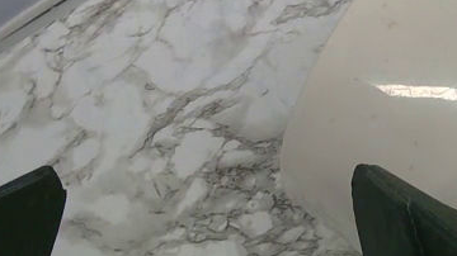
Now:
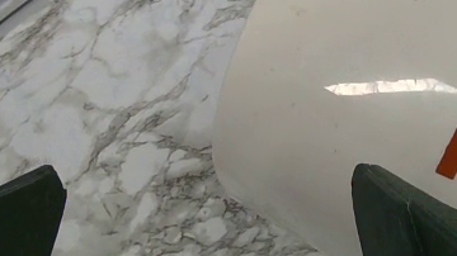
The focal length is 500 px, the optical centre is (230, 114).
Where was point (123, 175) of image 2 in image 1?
[176, 158]
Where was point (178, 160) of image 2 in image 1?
[231, 150]
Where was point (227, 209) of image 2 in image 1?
[275, 205]
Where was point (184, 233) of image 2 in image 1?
[230, 223]
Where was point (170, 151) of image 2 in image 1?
[225, 140]
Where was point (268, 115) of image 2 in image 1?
[345, 123]
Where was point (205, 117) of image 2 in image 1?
[263, 111]
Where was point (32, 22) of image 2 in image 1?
out of view
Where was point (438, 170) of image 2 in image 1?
out of view
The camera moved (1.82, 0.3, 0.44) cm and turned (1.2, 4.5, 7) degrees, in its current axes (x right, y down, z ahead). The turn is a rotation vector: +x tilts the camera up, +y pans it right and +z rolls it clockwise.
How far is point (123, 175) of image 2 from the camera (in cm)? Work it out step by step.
In image 1: (176, 158)
Lens distortion: small
Corrected for the turn = (176, 158) rotated by (-1.2, -4.5, -7) degrees = (142, 178)
Parallax in x = 142 - 123 = 19 px
Pixels from centre = 142 - 230 = -88 px
Depth = (focal length × move right - pixels from centre × move ahead) / parallax = (500 × 1.82 - (-88) × 0.44) / 19 = (910 - (-38.72)) / 19 = 948.72 / 19 = 49.9 cm
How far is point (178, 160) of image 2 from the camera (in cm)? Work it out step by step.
In image 1: (231, 150)
Lens distortion: small
Corrected for the turn = (231, 150) rotated by (-1.2, -4.5, -7) degrees = (197, 163)
Parallax in x = 197 - 178 = 19 px
Pixels from centre = 197 - 230 = -33 px
Depth = (focal length × move right - pixels from centre × move ahead) / parallax = (500 × 1.82 - (-33) × 0.44) / 19 = (910 - (-14.52)) / 19 = 924.52 / 19 = 48.7 cm
